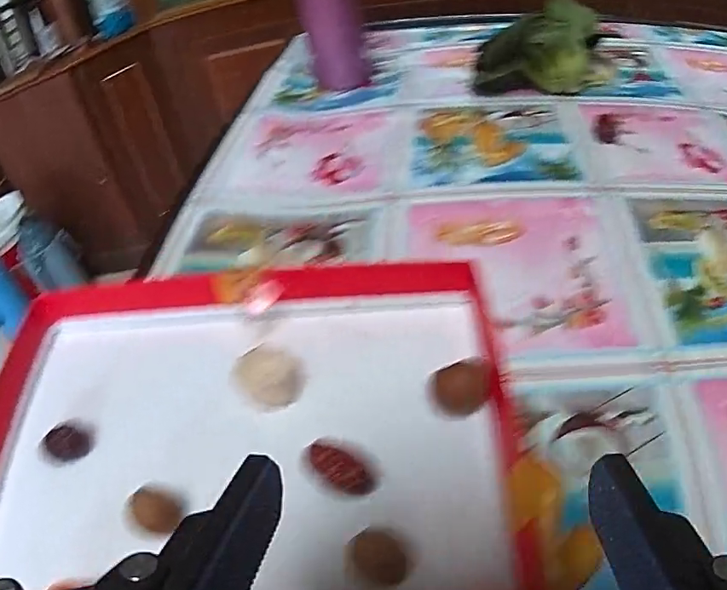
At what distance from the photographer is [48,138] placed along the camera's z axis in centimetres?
125.6

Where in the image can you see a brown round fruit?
(462, 386)

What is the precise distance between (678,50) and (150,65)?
1.280 m

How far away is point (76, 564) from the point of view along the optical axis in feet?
0.612

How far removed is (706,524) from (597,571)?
0.173ft

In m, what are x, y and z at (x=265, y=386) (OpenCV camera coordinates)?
(-0.044, 0.040, 0.228)

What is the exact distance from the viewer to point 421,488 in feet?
0.660

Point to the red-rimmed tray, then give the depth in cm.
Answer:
[522, 541], 16.5 cm

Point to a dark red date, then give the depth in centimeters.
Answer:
[341,467], 19.8 centimeters

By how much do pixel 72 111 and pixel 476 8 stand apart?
1077 millimetres

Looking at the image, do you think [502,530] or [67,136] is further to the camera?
[67,136]

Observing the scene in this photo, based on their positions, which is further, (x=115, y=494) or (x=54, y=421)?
(x=54, y=421)

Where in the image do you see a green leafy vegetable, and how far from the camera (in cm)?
(545,50), 40.4 cm

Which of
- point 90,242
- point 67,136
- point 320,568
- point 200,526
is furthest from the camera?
point 90,242

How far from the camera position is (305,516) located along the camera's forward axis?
197 mm

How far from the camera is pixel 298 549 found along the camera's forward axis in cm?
18.7

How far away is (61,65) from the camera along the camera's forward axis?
44.39 inches

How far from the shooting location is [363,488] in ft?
0.645

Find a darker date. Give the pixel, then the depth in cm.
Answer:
(68,442), 21.8 cm

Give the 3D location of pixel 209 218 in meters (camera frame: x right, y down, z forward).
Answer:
(-0.110, -0.055, 0.358)

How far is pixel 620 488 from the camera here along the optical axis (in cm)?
8.8

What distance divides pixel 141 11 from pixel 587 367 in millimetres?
1435
